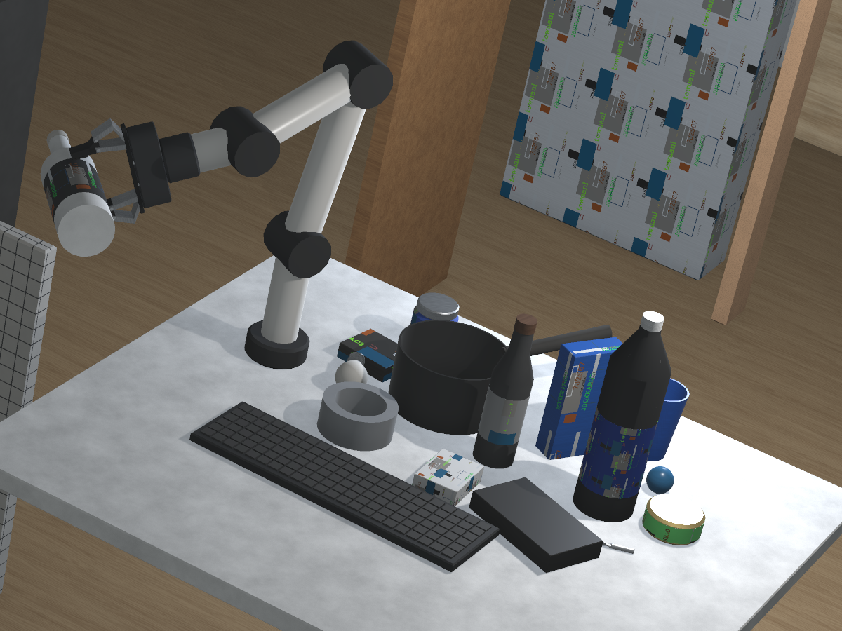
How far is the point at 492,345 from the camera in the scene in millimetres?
4508

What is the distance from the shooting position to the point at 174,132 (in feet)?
22.827

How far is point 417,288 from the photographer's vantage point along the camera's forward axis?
254.53 inches

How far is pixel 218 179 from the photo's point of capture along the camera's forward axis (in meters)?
6.799

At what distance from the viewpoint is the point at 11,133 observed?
561.6 cm

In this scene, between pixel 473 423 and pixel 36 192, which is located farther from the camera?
pixel 36 192

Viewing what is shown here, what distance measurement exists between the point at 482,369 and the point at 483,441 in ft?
0.671

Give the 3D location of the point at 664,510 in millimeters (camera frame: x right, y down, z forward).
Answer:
(341, 273, 4287)

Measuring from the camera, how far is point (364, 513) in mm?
4159

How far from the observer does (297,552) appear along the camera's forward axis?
13.362ft

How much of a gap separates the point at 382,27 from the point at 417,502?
11.948 feet

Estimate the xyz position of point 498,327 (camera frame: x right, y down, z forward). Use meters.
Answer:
(0.164, 0.026, 6.453)

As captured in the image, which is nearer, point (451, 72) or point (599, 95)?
point (451, 72)

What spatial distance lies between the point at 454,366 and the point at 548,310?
2027mm

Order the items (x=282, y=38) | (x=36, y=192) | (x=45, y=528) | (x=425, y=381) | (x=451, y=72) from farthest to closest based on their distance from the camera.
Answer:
(x=282, y=38) → (x=36, y=192) → (x=451, y=72) → (x=45, y=528) → (x=425, y=381)

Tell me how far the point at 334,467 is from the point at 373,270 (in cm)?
198.8

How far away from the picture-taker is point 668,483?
4.370 metres
